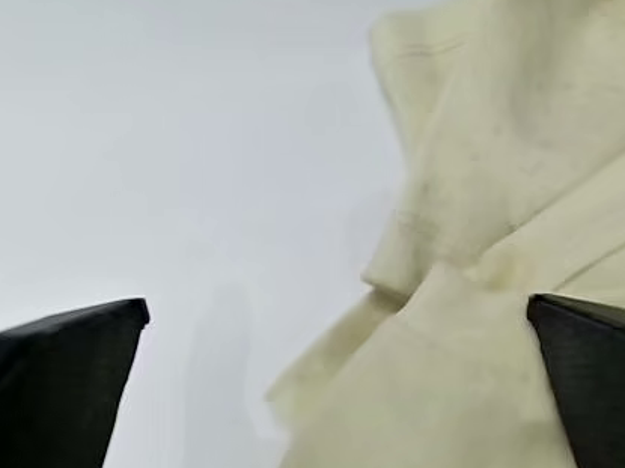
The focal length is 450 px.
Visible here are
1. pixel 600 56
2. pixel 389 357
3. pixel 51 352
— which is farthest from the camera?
pixel 600 56

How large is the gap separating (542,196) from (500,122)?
0.027 m

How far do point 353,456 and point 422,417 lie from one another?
17 millimetres

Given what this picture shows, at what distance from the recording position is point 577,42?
5.95 inches

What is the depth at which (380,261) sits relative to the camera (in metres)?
0.125

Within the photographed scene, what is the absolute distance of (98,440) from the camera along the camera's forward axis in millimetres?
82

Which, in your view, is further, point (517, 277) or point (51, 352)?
point (517, 277)

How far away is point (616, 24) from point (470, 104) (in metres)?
0.063

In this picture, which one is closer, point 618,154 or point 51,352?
point 51,352

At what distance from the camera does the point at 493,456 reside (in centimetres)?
8.1

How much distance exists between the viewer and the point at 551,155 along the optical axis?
0.129m

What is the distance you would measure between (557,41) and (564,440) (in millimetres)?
128

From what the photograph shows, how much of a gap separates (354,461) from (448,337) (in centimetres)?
3.3

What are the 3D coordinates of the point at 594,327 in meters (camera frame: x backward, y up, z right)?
(-0.069, -0.015, 0.047)

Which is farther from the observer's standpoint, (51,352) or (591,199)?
(591,199)

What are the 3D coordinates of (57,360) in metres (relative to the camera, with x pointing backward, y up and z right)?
(-0.074, -0.020, -0.039)

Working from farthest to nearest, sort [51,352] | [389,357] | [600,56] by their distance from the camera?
[600,56] > [389,357] > [51,352]

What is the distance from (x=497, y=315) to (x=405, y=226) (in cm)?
3.7

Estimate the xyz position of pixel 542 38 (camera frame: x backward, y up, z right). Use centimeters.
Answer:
(-15.0, 6.3, 7.5)

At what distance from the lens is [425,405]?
90mm

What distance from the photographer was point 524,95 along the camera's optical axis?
140mm

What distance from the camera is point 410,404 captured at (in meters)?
0.091

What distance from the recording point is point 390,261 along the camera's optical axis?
4.74 inches
